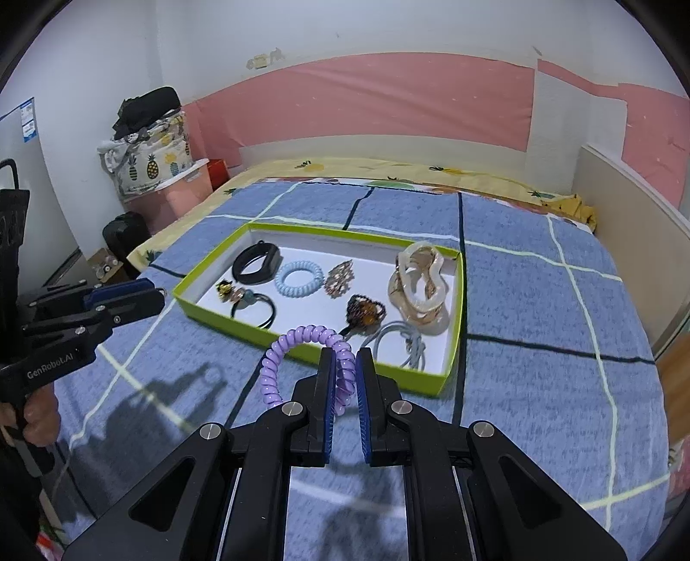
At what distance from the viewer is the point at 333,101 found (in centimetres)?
114.9

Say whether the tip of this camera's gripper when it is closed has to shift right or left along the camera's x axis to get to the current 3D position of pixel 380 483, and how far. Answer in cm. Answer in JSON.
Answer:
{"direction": "right", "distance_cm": 2.3}

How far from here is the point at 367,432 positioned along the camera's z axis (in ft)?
0.23

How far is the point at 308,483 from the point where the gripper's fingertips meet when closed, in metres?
0.10

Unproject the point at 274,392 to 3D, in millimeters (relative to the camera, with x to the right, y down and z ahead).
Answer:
(-32, 48, 116)

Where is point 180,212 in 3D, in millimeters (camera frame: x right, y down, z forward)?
(-875, -417, 1188)

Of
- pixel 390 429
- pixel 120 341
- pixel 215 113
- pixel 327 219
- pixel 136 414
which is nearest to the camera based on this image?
pixel 390 429

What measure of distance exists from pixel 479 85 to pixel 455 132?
0.29 metres

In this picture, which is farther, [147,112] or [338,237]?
[147,112]

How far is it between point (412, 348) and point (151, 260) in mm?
1118

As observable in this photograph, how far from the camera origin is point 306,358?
20.8 cm

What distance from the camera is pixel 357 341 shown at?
22.2 centimetres

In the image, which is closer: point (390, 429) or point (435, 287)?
point (390, 429)

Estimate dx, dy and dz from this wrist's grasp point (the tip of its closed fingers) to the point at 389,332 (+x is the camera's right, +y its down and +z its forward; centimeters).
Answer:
(3.9, 0.0, 9.8)

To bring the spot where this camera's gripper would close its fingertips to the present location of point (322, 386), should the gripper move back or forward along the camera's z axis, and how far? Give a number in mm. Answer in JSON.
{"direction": "back", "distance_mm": 43}

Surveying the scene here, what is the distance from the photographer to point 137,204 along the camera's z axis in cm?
113.4

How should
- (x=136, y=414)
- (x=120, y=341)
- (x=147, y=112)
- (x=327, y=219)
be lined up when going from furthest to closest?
(x=147, y=112) > (x=327, y=219) > (x=120, y=341) > (x=136, y=414)

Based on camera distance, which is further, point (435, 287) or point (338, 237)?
point (338, 237)

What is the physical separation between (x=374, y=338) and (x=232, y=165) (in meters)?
1.88

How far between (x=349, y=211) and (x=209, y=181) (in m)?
1.37

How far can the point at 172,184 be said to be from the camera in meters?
1.08

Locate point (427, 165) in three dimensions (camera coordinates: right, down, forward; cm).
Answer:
(43.7, -65.2, 122.8)

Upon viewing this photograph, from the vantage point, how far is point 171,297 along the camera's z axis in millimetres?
289

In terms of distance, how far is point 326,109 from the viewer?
3.908 ft

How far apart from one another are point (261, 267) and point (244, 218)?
0.609 feet

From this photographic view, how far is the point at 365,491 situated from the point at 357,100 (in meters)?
1.47

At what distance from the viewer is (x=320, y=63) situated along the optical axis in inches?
39.47
